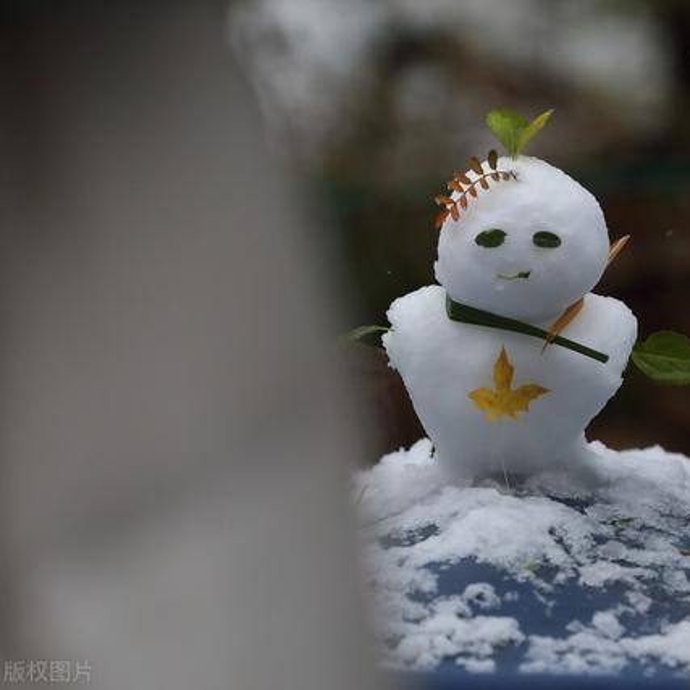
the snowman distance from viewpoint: 4 ft
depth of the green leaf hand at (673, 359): 4 ft
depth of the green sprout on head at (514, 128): 4 ft
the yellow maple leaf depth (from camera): 4 ft
